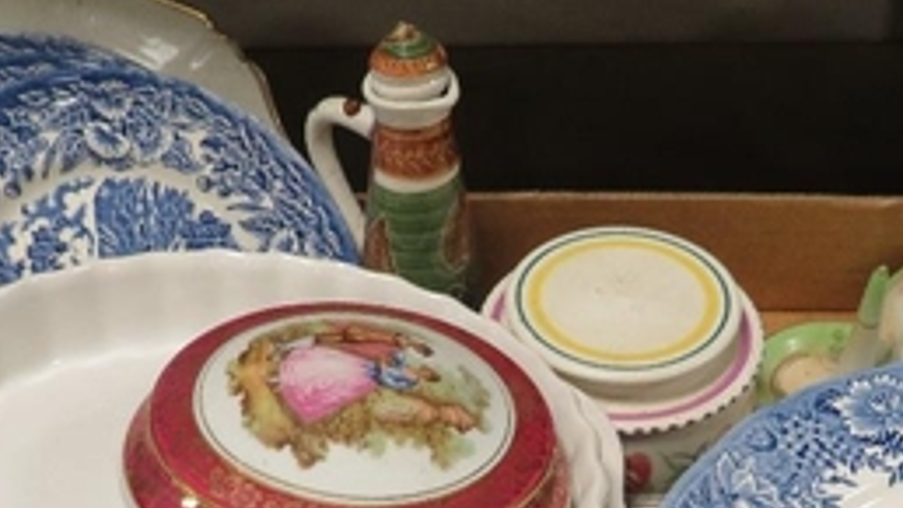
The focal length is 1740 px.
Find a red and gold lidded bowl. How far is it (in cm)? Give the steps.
Pixel: (348, 467)
Edge pixels: (124, 453), (568, 485)
Size in pixels = sqrt((568 - 124)^2 + (485 - 453)^2) = 445 px
Physical size: about 14.0 cm
Depth = focal length * physical size / size in pixels = 1740 * 14.0 / 445 = 54.7 cm
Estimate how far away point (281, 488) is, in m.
0.54
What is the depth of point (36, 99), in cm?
70.4
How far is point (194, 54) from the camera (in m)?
0.78
